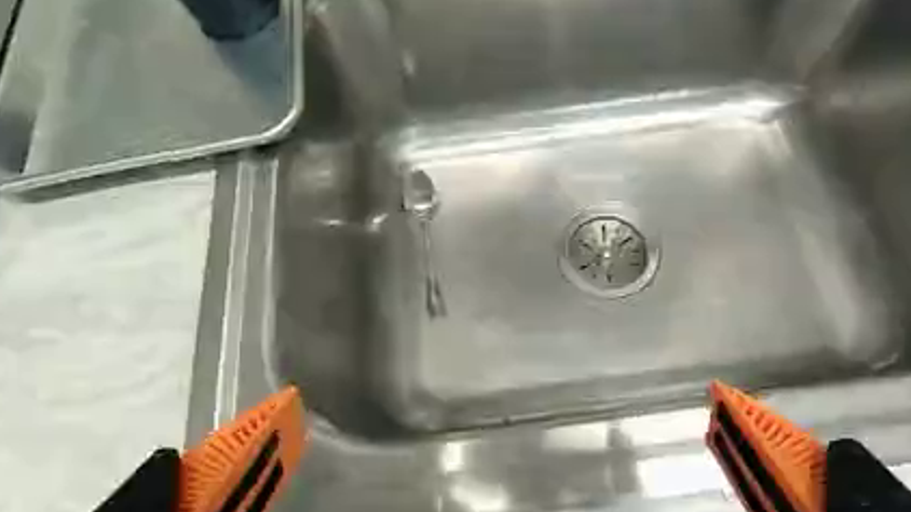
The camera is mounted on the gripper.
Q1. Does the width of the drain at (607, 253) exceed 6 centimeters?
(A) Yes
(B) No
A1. A

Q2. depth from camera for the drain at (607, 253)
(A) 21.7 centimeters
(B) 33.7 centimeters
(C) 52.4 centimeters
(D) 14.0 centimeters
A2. C

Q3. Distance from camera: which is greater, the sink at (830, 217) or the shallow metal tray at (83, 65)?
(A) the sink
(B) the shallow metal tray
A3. A

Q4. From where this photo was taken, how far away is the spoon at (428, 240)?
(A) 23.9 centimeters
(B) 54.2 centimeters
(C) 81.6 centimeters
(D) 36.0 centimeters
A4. B

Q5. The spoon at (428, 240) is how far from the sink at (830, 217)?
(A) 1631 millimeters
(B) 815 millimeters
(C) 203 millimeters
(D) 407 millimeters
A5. D

